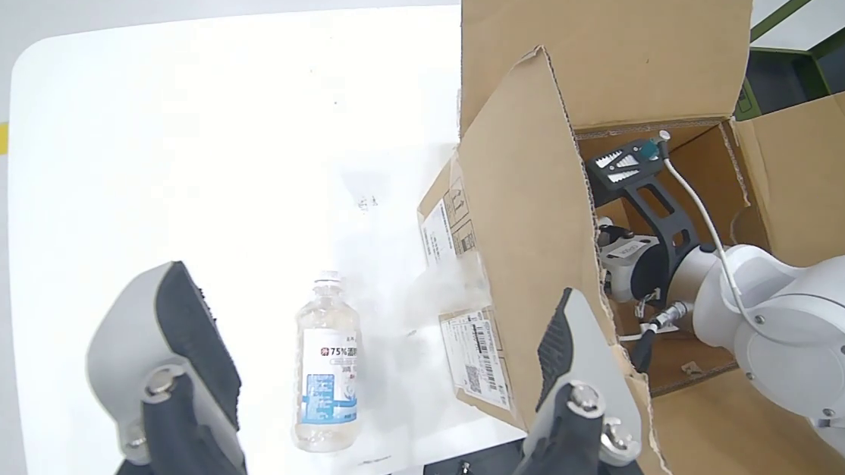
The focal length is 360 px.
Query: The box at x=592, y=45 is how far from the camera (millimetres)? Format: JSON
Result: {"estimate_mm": 280}
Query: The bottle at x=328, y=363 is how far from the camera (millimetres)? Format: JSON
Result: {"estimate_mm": 354}
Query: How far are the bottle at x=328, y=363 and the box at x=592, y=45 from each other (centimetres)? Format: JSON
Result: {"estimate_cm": 35.8}
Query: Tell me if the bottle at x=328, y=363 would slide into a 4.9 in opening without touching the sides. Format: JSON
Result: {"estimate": true}
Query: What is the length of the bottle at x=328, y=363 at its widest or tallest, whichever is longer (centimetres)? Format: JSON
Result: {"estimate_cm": 18.4}
